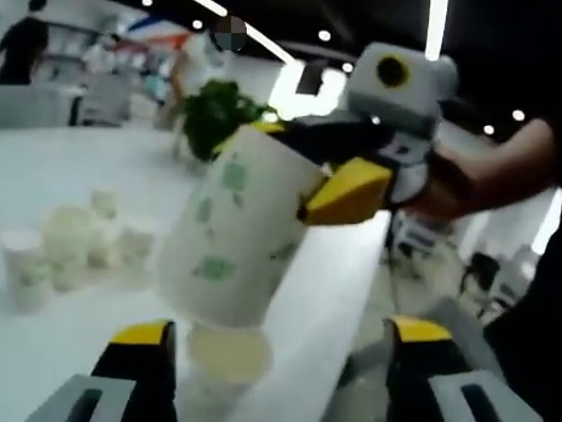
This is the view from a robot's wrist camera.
If the arm drove the camera straight at either of the paper cup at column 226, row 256 or the green plant at the same speed, which would leave more time to stop before impact? The green plant.
Moving straight at a fixed speed, which of the green plant or the paper cup would take the camera more seconds to touch? The green plant.
